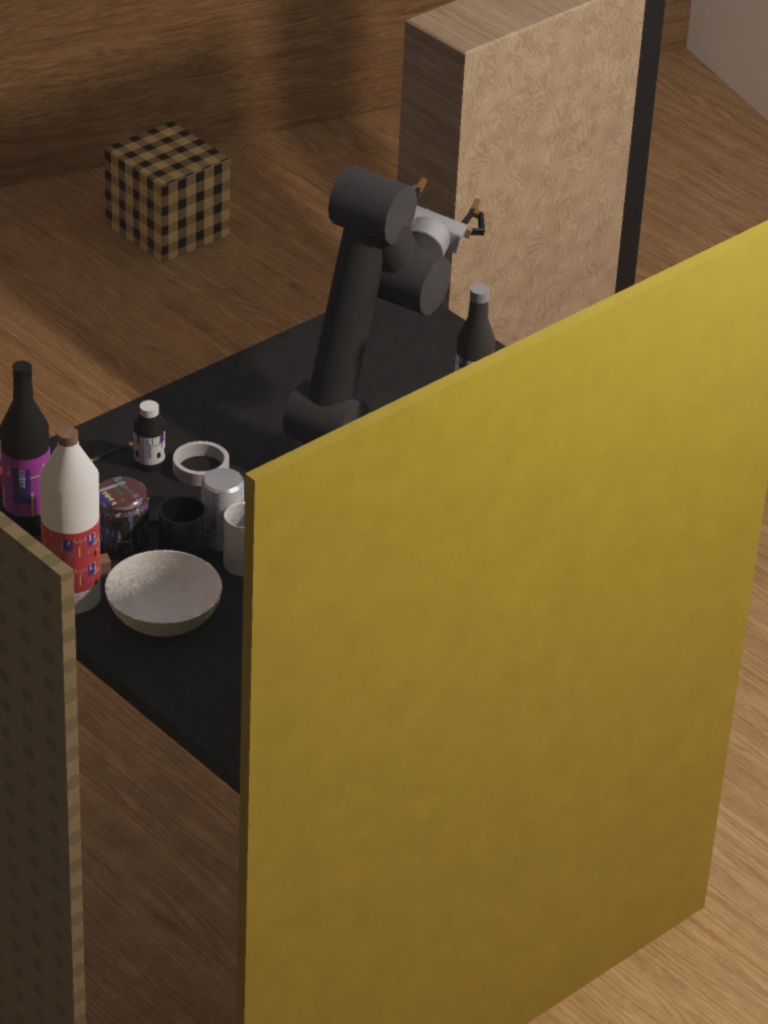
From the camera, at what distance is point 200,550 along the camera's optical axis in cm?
468.9

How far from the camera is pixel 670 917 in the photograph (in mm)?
5381

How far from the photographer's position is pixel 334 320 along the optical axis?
15.617ft

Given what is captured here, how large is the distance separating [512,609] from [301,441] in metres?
0.574

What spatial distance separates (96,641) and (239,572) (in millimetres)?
270

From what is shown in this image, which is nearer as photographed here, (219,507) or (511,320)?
(219,507)

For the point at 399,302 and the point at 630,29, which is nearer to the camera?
the point at 399,302

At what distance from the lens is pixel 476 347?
4653mm

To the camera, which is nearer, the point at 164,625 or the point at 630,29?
the point at 164,625

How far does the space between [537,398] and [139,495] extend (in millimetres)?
721

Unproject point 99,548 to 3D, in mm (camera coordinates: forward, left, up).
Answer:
(4579, 433, -56)

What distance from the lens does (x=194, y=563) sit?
4634 mm

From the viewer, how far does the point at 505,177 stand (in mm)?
5539

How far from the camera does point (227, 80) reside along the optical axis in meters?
7.426

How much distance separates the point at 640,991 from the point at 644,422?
1.230m

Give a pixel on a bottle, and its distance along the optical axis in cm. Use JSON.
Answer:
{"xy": [149, 438], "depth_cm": 485.9}

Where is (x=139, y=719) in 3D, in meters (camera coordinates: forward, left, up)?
(5.793, 0.470, -0.399)

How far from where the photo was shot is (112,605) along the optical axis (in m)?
4.532
